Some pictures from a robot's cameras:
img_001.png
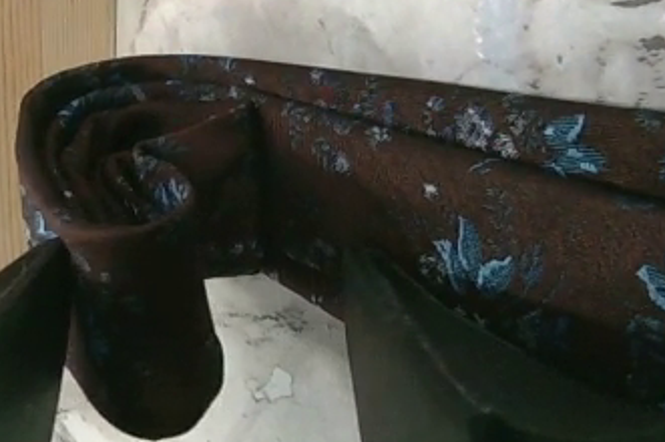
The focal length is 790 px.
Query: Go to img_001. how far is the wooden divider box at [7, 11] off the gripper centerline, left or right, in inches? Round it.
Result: left 2
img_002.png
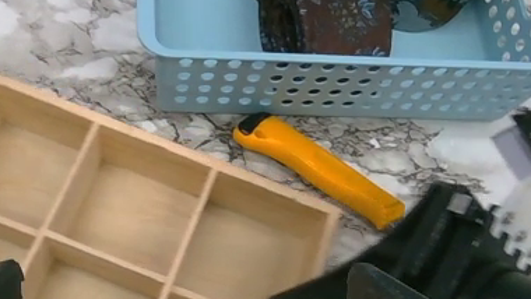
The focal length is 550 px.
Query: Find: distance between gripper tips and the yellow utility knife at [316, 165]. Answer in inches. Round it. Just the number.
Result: 9
